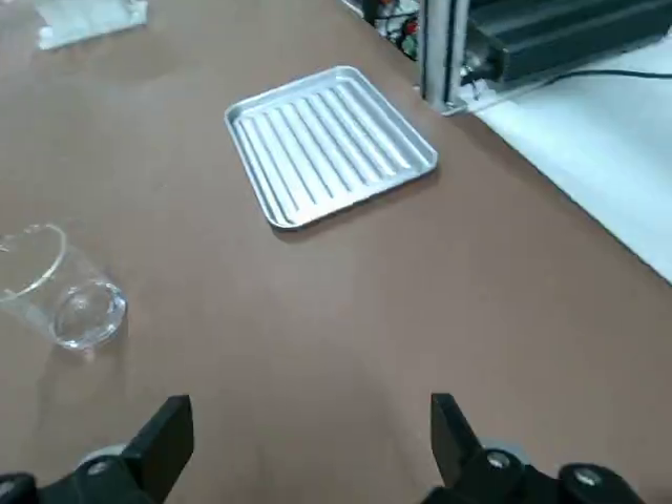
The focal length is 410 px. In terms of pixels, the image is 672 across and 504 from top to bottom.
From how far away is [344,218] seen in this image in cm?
42.4

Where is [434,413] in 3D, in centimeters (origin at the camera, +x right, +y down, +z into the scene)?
(3.2, 5.2, 13.3)

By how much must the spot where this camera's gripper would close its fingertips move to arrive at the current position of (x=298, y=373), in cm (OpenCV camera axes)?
(-2.3, 4.3, 17.7)

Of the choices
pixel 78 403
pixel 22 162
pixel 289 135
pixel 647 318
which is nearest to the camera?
pixel 647 318

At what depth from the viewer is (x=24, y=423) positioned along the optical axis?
0.341 meters

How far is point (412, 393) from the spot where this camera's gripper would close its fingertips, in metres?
0.176

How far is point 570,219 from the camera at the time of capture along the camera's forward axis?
38.3 cm

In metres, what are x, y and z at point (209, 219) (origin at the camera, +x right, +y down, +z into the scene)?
(-0.142, -0.038, 0.452)

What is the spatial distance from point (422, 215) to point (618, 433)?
0.775 feet

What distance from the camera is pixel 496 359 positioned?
31.6 centimetres

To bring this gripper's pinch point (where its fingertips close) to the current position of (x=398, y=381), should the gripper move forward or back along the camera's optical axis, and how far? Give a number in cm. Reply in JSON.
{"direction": "forward", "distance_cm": 16.1}

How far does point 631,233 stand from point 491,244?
4.84 inches

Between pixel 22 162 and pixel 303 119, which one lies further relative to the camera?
pixel 22 162

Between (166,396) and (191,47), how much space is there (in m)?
0.626

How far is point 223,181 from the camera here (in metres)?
0.489

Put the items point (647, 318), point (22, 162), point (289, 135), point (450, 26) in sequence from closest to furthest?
1. point (647, 318)
2. point (450, 26)
3. point (289, 135)
4. point (22, 162)

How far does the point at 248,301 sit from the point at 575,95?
1.500ft

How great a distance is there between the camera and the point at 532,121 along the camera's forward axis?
47.5 cm

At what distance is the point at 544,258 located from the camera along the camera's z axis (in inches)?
14.24

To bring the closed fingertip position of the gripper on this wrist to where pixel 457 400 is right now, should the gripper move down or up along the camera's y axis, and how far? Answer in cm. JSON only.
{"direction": "down", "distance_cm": 5.5}

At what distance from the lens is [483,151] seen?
1.488ft

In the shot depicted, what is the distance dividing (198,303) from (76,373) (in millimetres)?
122

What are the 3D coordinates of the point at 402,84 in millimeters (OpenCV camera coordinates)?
(89, -231, 552)

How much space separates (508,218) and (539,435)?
0.198m

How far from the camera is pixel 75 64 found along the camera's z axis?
2.452 ft

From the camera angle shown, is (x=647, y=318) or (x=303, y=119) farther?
(x=303, y=119)

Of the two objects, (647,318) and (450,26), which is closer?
(647,318)
